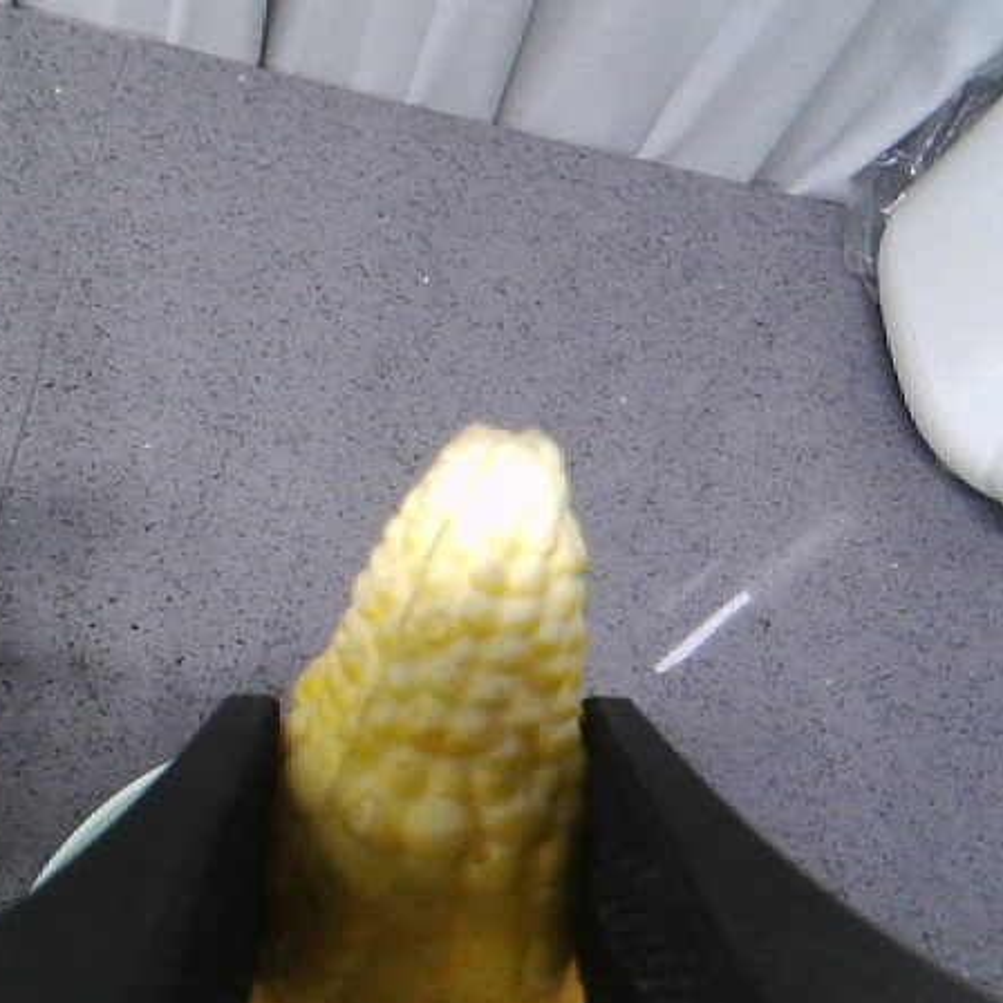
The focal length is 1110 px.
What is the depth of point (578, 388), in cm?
53.5
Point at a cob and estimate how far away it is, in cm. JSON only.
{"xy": [428, 793], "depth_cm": 10.1}
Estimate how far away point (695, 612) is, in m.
0.495
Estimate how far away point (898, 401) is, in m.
0.579
